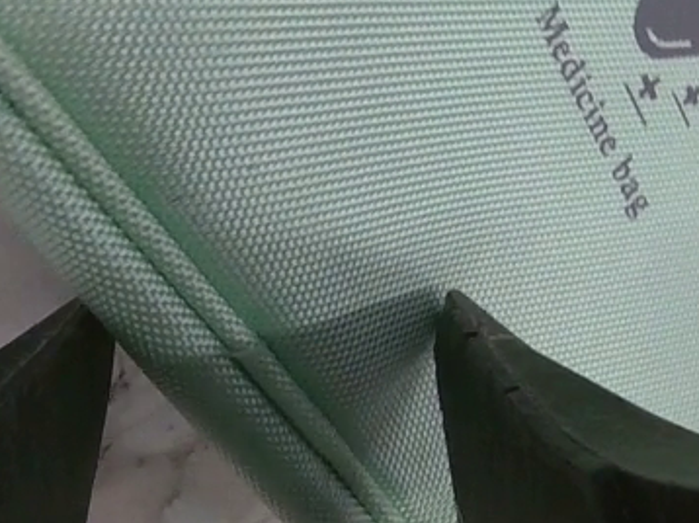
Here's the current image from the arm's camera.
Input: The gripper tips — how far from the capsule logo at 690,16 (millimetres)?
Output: 116
